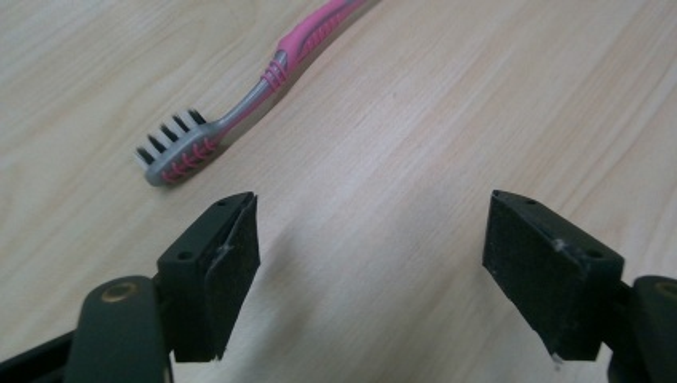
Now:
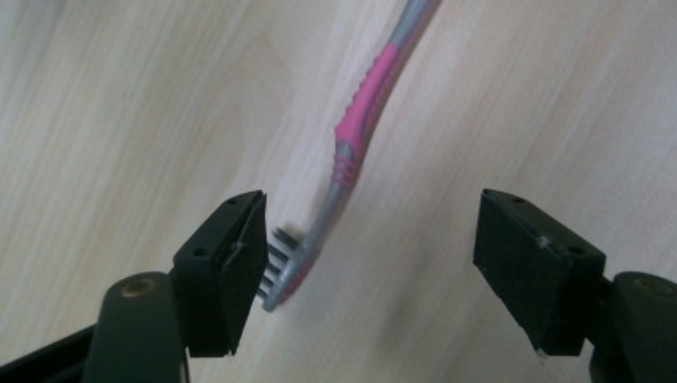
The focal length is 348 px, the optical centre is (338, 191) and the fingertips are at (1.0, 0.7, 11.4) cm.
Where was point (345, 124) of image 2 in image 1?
[289, 37]
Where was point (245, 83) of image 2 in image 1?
[217, 7]
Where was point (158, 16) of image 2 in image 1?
out of view
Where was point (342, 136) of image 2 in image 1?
[283, 46]
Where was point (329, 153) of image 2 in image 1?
[268, 60]
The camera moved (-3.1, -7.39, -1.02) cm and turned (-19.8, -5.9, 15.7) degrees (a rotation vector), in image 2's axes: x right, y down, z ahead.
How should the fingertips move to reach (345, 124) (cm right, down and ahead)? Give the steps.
In image 1: (289, 37)
Lens distortion: small
Without the rotation = (289, 37) rotated by (19.8, 5.9, -15.7) degrees = (250, -114)
Disparity in y = -114 − 124 = -238 px
Pixels from centre = -114 − 191 = -305 px
Depth = (focal length × move down − pixels from centre × move ahead) ÷ disparity = (348 × (-7.39) − (-305) × (-1.02)) ÷ (-238) = (-2571.72 − 311.1) ÷ (-238) = -2882.82 ÷ (-238) = 12.1 cm
Right of the camera = (x − centre x) × depth ÷ focal length = (345 − 338) × 12.1 ÷ 348 = 0.2 cm
Down from the camera = (y − centre y) × depth ÷ focal length = (124 − 191) × 12.1 ÷ 348 = -2.3 cm
Offset = (right, down, depth) − fingertips = (0.2, -2.3, 12.1) − (1.0, 0.7, 11.4) = (-0.8, -3.0, 0.7) cm
Would closing now pinch that exact spot? no
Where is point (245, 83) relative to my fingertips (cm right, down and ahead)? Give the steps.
In image 1: (217, 7)
Lens distortion: small
Without the rotation = (217, 7) rotated by (19.8, 5.9, -15.7) degrees = (155, -124)
Disparity in y = -124 − 83 = -207 px
Pixels from centre = -124 − 191 = -315 px
Depth = (focal length × move down − pixels from centre × move ahead) ÷ disparity = (348 × (-7.39) − (-315) × (-1.02)) ÷ (-207) = (-2571.72 − 321.3) ÷ (-207) = -2893.02 ÷ (-207) = 14.0 cm
Right of the camera = (x − centre x) × depth ÷ focal length = (245 − 338) × 14.0 ÷ 348 = -3.7 cm
Down from the camera = (y − centre y) × depth ÷ focal length = (83 − 191) × 14.0 ÷ 348 = -4.3 cm
Offset = (right, down, depth) − fingertips = (-3.7, -4.3, 14.0) − (1.0, 0.7, 11.4) = (-4.7, -5.0, 2.6) cm
Would closing now pinch that exact spot? no
